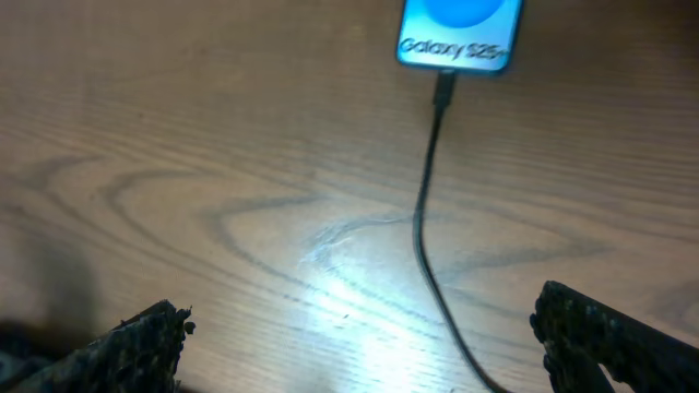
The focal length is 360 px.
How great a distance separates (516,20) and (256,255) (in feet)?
0.83

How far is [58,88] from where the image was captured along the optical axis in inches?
12.94

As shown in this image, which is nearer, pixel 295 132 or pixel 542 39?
pixel 542 39

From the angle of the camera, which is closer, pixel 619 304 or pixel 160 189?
pixel 619 304

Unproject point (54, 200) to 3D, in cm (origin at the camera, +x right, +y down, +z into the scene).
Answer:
(-28.4, 0.6, 34.1)

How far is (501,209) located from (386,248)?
85mm

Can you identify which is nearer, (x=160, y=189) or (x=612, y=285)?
(x=612, y=285)

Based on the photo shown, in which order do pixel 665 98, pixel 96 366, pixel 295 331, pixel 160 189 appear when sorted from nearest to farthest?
pixel 96 366, pixel 665 98, pixel 295 331, pixel 160 189

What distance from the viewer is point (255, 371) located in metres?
0.30

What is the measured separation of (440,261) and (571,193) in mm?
96

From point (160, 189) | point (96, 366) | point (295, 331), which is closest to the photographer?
point (96, 366)

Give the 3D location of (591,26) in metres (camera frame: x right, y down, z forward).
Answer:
(0.154, -0.105, 0.220)

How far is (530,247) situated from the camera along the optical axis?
239mm

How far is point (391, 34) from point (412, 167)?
0.313 ft

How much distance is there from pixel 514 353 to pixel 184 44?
34.9 cm

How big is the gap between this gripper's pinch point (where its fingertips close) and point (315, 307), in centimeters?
19.5

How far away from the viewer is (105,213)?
32.7 cm

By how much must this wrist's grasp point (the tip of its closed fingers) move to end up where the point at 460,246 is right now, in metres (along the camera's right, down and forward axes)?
(0.081, 0.002, 0.155)

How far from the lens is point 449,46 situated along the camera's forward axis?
0.23m

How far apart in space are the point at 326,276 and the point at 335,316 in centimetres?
3.2

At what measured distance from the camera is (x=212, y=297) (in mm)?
304

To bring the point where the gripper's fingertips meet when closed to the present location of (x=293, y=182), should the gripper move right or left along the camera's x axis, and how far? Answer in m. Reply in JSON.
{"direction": "left", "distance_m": 0.041}

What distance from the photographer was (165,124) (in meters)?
0.30

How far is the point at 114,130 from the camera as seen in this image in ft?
1.04

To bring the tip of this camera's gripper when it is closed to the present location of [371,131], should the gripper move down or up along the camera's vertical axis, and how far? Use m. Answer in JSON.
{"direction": "up", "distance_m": 0.081}

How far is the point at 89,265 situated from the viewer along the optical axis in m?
0.34

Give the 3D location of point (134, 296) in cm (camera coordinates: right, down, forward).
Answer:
(-19.5, 9.4, 32.5)
